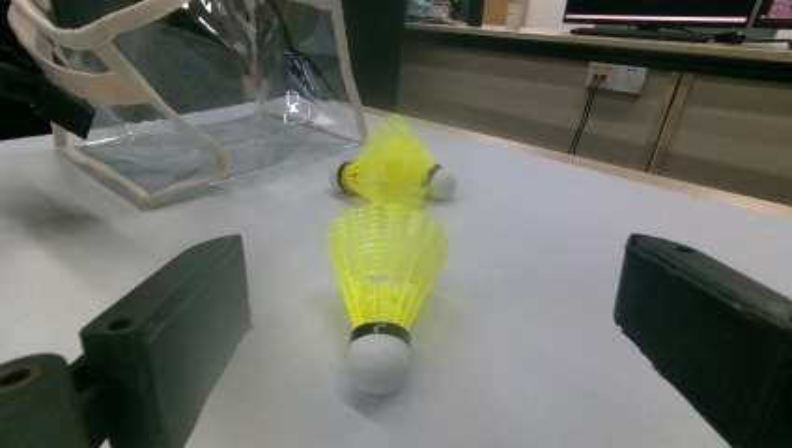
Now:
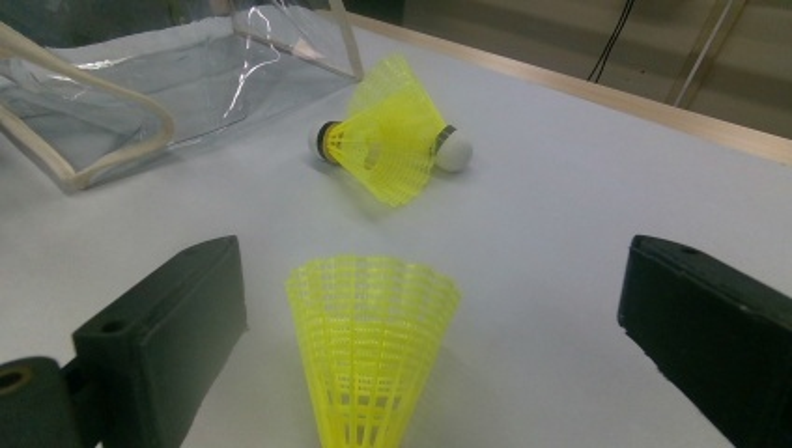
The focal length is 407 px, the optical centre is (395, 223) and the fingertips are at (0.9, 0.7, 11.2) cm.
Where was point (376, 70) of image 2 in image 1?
[379, 124]
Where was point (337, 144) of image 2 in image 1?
[353, 175]
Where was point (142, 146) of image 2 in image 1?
[201, 178]
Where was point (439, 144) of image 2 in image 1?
[430, 177]
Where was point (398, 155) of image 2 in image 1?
[399, 186]
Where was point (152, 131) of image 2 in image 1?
[208, 169]
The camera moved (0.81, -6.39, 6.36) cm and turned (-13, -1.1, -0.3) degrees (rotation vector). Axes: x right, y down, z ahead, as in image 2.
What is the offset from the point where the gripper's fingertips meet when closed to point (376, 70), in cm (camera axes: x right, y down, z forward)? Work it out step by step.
In image 1: (379, 124)
Lens distortion: small
Without the rotation = (379, 124) rotated by (13, 1.1, 0.3) degrees = (387, 19)
Parallax in y = 19 - 70 = -51 px
Pixels from centre = 19 - 223 = -204 px
Depth = (focal length * move down - pixels from centre * move ahead) / parallax = (407 * (-6.39) - (-204) * 6.36) / (-51) = (-2600.73 - (-1297.44)) / (-51) = -1303.29 / (-51) = 25.6 cm
Right of the camera = (x - centre x) * depth / focal length = (376 - 395) * 25.6 / 407 = -1.2 cm
Down from the camera = (y - centre y) * depth / focal length = (70 - 223) * 25.6 / 407 = -9.6 cm
From the fingertips = (right, down, depth) - fingertips = (-1.2, -9.6, 25.6) - (0.9, 0.7, 11.2) = (-2.1, -10.3, 14.4) cm
Between the fingers? no
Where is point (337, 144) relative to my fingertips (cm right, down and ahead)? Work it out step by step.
In image 1: (353, 175)
Lens distortion: small
Without the rotation = (353, 175) rotated by (13, 1.1, 0.3) degrees = (359, 77)
Parallax in y = 77 - 144 = -67 px
Pixels from centre = 77 - 223 = -146 px
Depth = (focal length * move down - pixels from centre * move ahead) / parallax = (407 * (-6.39) - (-146) * 6.36) / (-67) = (-2600.73 - (-928.56)) / (-67) = -1672.17 / (-67) = 25.0 cm
Right of the camera = (x - centre x) * depth / focal length = (337 - 395) * 25.0 / 407 = -3.6 cm
Down from the camera = (y - centre y) * depth / focal length = (144 - 223) * 25.0 / 407 = -4.9 cm
From the fingertips = (right, down, depth) - fingertips = (-3.6, -4.9, 25.0) - (0.9, 0.7, 11.2) = (-4.5, -5.6, 13.8) cm
Between the fingers? no
